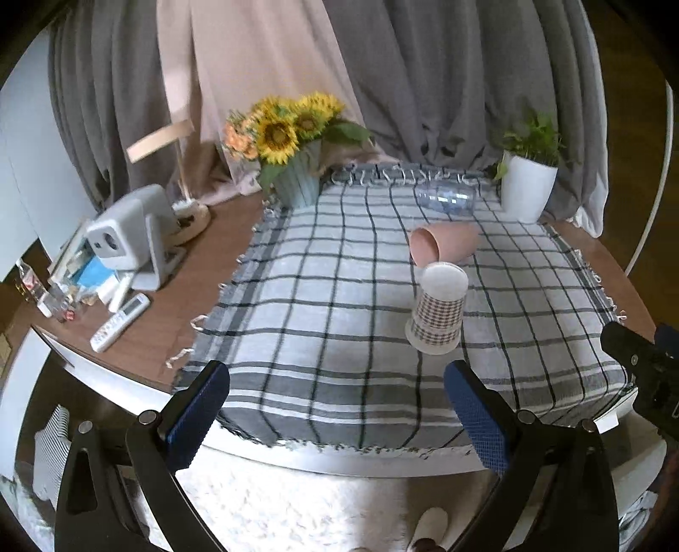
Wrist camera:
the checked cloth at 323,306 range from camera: 14.5 in.
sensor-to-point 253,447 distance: 15.5 in.
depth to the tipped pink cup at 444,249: 13.8 in.
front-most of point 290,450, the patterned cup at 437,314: The patterned cup at 437,314.
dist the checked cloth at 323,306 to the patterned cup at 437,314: 6.6 in.
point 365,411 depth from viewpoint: 10.0 in.
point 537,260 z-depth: 15.2 in.
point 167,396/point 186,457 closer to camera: Point 186,457.
